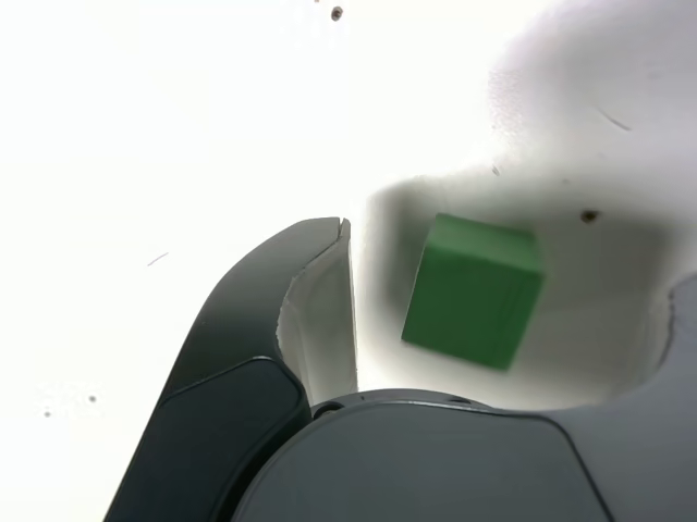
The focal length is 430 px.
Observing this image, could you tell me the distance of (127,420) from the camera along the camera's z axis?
0.931 feet

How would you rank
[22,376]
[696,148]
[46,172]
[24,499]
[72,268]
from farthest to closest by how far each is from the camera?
[24,499]
[22,376]
[72,268]
[46,172]
[696,148]

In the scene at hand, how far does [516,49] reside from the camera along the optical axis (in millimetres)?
142

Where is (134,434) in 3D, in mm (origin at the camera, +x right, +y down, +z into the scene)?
(-143, 118, 287)

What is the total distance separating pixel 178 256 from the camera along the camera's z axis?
0.22 m

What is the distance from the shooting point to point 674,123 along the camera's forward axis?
136 mm

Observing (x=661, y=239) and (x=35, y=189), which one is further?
(x=35, y=189)

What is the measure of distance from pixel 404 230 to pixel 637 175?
84 mm

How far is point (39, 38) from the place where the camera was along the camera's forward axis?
7.79 inches

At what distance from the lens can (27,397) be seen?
1.026 ft

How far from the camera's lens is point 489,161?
0.517 ft

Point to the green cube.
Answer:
(474,287)

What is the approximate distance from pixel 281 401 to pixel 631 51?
0.491 feet

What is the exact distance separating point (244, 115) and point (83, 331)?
182 millimetres

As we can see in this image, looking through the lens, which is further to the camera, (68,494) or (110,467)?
(68,494)

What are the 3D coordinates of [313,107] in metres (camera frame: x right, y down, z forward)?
(-0.013, -0.062, 0.170)

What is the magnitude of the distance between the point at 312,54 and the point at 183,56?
5.9 centimetres

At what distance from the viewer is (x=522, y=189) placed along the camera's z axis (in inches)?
6.21
